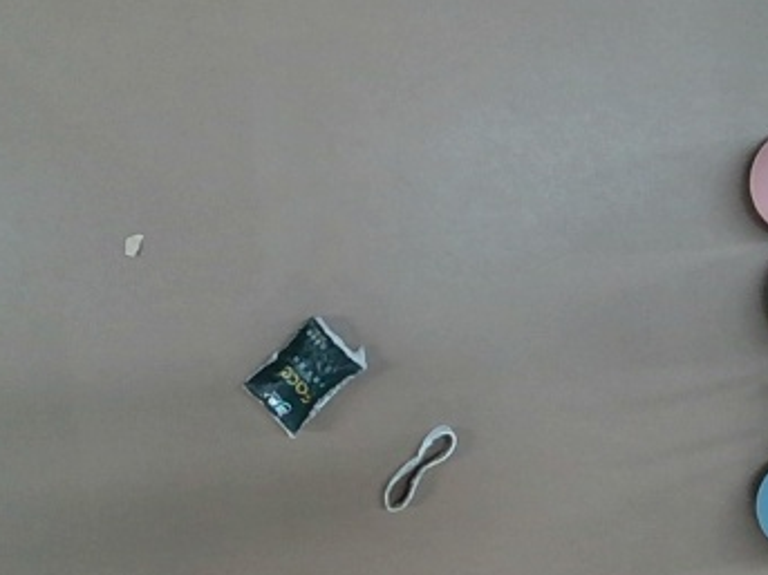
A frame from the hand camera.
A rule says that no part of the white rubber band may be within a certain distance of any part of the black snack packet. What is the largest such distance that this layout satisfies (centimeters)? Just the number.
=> 7.5
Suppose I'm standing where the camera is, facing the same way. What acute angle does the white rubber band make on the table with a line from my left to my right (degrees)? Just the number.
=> 49
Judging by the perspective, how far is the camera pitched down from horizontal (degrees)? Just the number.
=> 85
